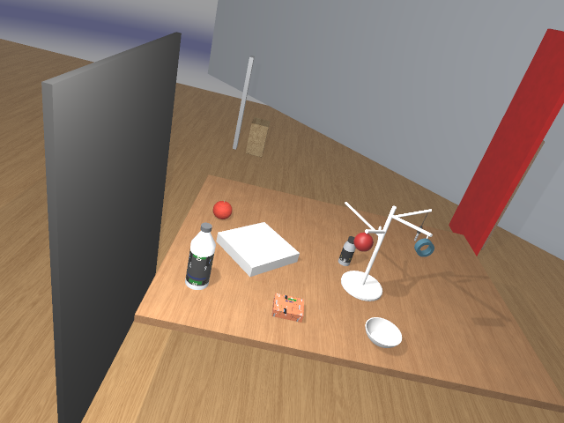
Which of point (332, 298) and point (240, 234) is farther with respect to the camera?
point (240, 234)

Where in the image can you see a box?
(288, 307)

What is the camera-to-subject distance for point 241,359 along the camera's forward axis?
185.9 cm

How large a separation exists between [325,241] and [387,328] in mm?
453

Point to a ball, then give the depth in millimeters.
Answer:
(363, 241), 1199 millimeters

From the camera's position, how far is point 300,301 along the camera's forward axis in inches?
47.93

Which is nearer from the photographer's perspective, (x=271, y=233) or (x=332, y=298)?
(x=332, y=298)

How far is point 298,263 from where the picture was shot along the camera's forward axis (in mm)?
1427

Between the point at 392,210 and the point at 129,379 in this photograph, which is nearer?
the point at 392,210

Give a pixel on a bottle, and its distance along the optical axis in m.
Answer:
(347,252), 1.449 m

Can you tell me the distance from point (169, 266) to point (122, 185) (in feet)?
0.99

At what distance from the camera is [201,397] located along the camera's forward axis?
1.66 metres

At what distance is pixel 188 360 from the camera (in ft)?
5.87

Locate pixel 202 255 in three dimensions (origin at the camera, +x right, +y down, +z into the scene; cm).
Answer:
(-21.7, 11.9, 113.7)

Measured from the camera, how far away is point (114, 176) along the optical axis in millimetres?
1225

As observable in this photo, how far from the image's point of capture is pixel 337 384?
1863mm

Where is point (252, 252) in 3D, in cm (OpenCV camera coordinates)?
(-9.6, 13.3, 135.2)

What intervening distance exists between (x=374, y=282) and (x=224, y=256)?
513mm

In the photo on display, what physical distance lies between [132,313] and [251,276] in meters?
0.82

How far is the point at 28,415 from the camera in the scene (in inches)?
56.92
